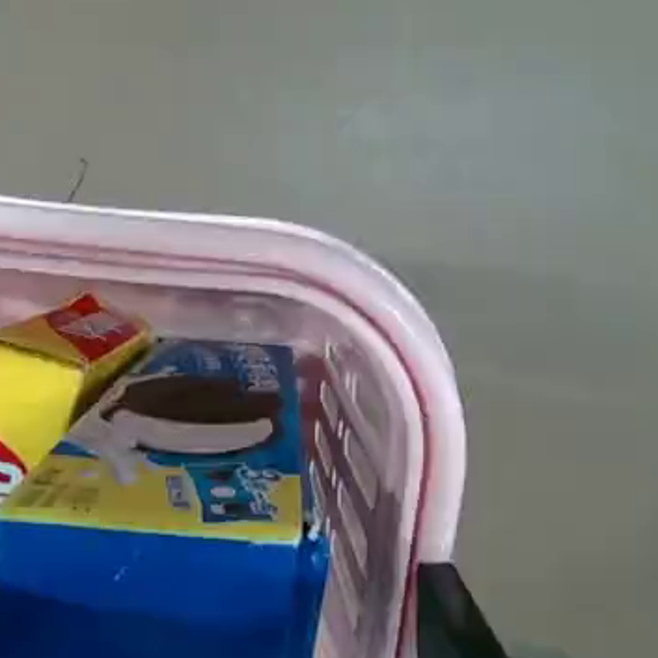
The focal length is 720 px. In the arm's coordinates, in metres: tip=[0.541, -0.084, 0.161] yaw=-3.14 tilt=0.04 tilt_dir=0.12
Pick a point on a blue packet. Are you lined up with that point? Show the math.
Blue packet: at (153, 610)
Spot straight below the gripper: (210, 569)
Error right in the picture ≈ -0.009 m
Error up in the picture ≈ 0.001 m
Picture right, in the arm's axes = (cos(yaw), sin(yaw)) = (cos(-3.14), sin(-3.14)) = (-1.000, -0.002)
Picture up, in the arm's axes = (-sin(yaw), cos(yaw)) = (0.002, -1.000)
Move = error right × picture right + error up × picture up = -0.009 × (-1.000, -0.002) + 0.001 × (0.002, -1.000) = (0.009, -0.001) m
New position = tip + move = (0.541, -0.084) + (0.009, -0.001) = (0.550, -0.085) m
Length of the move = √(0.009² + (-0.001)²) = 0.009 m
Lined up (within 0.02 m)? 0.009 < 0.02, so yes
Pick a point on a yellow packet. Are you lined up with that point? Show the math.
Yellow packet: at (6, 444)
Spot straight below the gripper: (210, 569)
Error right in the picture ≈ -0.070 m
Error up in the picture ≈ 0.008 m
Picture right, in the arm's axes = (cos(yaw), sin(yaw)) = (cos(-3.14), sin(-3.14)) = (-1.000, -0.002)
Picture up, in the arm's axes = (-sin(yaw), cos(yaw)) = (0.002, -1.000)
Move = error right × picture right + error up × picture up = -0.070 × (-1.000, -0.002) + 0.008 × (0.002, -1.000) = (0.070, -0.008) m
New position = tip + move = (0.541, -0.084) + (0.070, -0.008) = (0.611, -0.092) m
Length of the move = √(0.070² + (-0.008)²) = 0.070 m
Lined up (within 0.02 m)? 0.070 ≥ 0.02, so no
